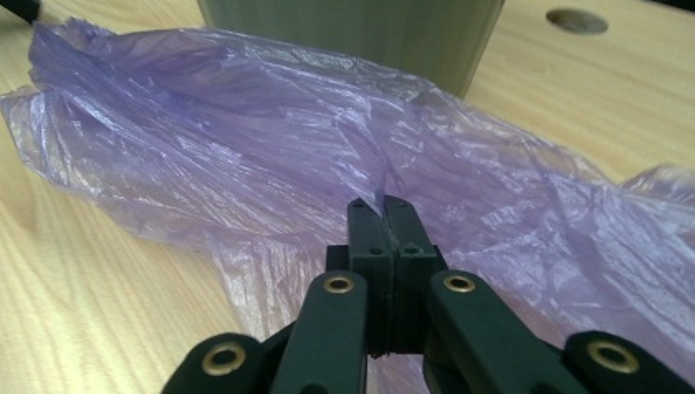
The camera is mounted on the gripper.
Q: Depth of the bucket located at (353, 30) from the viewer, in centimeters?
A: roughly 17.1 centimeters
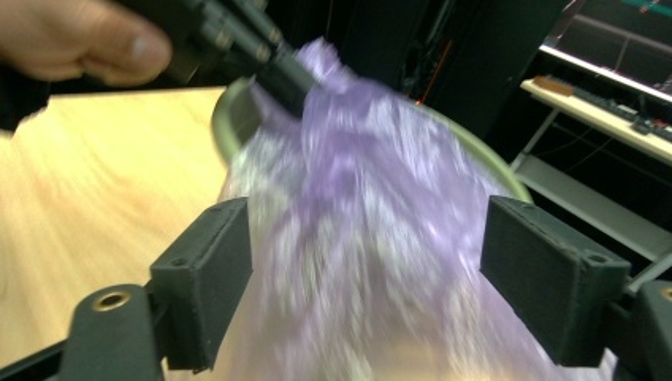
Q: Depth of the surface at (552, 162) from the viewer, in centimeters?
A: roughly 182.5 centimeters
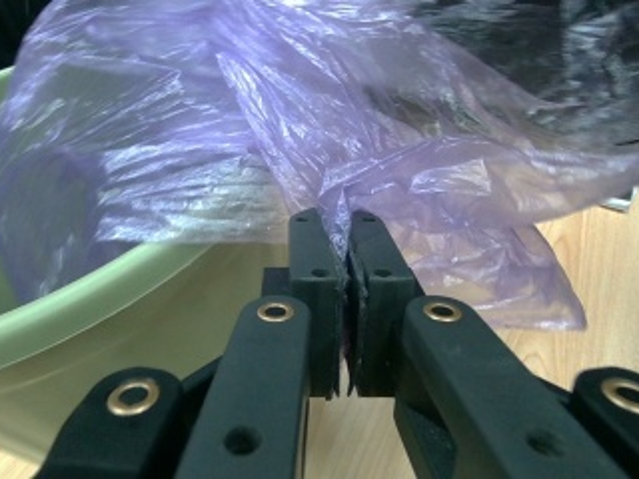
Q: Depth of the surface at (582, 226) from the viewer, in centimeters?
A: roughly 36.1 centimeters
